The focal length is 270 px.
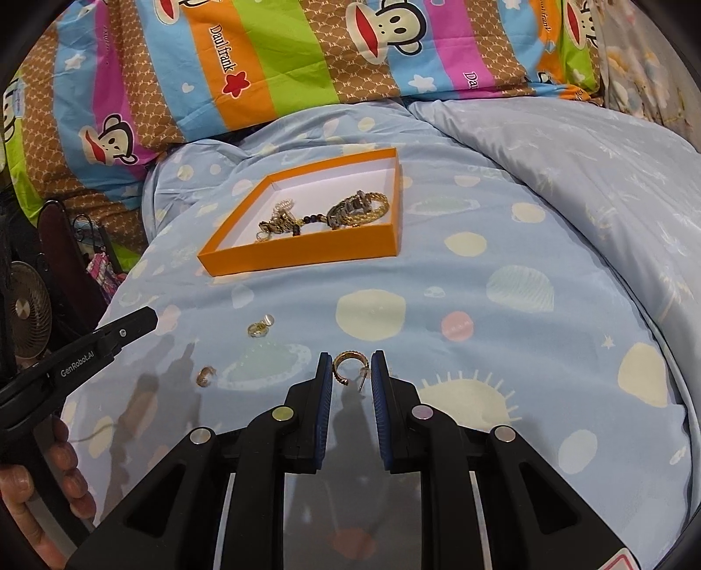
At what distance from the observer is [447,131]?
1.292ft

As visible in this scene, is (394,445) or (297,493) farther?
(297,493)

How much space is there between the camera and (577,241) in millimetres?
173

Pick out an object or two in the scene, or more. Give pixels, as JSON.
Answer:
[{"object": "gold hoop earring", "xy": [344, 367]}, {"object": "small fan", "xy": [26, 307]}]

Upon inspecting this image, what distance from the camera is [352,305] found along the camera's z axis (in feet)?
0.619

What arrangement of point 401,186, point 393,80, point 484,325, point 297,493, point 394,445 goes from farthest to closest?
point 393,80 → point 401,186 → point 484,325 → point 297,493 → point 394,445

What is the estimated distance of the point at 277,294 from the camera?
0.217 meters

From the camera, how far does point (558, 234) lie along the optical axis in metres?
0.184

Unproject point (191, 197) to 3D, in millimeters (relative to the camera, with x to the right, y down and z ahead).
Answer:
(-409, -247, 572)

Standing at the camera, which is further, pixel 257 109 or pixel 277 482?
pixel 257 109

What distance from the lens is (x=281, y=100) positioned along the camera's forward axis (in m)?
0.495

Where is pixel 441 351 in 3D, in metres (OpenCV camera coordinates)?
(0.051, 0.032, 0.149)

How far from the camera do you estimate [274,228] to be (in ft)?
0.967

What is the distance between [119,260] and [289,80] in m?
0.690

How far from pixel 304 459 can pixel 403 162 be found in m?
0.382

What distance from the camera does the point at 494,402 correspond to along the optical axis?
118 mm

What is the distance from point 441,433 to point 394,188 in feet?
0.751

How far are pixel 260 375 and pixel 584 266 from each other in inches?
10.02
